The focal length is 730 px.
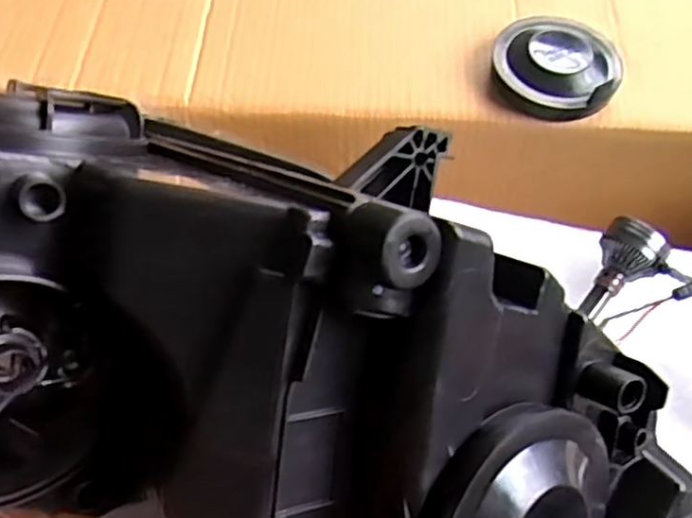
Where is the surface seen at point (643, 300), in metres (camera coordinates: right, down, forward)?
(0.150, 0.021, 0.359)

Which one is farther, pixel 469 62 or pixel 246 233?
pixel 469 62

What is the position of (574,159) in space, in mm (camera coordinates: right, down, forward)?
(148, -65, 466)

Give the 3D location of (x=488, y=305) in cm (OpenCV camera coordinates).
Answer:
(4.3, 1.4, 21.5)

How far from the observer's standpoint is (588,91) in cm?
42.8

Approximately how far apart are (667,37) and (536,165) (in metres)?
0.127

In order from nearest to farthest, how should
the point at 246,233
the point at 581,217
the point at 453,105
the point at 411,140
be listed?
1. the point at 246,233
2. the point at 411,140
3. the point at 453,105
4. the point at 581,217

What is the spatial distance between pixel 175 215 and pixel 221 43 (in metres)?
0.294

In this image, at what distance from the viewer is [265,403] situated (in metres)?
0.220

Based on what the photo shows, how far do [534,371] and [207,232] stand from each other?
0.388 feet

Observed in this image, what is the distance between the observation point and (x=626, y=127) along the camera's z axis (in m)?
0.442

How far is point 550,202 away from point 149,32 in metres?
0.288

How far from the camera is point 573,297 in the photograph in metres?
0.389

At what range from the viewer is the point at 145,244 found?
0.215 m

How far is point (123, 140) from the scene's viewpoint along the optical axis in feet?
0.960

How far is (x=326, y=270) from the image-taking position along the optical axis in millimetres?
209

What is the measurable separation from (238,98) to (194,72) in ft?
0.115

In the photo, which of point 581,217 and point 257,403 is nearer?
point 257,403

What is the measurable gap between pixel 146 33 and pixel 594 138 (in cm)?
29.3

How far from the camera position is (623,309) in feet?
1.190

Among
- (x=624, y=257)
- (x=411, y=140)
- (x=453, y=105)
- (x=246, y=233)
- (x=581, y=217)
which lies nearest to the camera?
(x=246, y=233)

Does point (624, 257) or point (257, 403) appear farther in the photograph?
point (624, 257)

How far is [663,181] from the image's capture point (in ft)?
1.574
